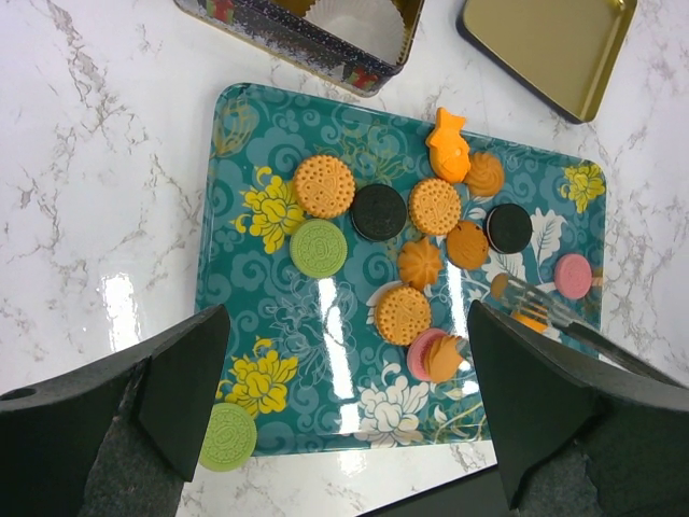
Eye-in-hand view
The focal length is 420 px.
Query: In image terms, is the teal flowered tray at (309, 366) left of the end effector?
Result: Yes
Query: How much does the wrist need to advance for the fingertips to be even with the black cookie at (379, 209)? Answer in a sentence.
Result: The black cookie at (379, 209) is 16.1 cm ahead.
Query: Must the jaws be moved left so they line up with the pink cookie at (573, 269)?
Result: No
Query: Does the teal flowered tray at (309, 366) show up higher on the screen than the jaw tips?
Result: No.
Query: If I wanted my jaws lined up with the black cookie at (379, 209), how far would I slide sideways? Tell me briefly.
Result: Probably 2.5 cm to the right.
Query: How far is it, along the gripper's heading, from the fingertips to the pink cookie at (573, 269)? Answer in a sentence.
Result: The pink cookie at (573, 269) is 17.3 cm ahead.
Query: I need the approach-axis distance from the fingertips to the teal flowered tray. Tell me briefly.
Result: 6.3 cm or so.
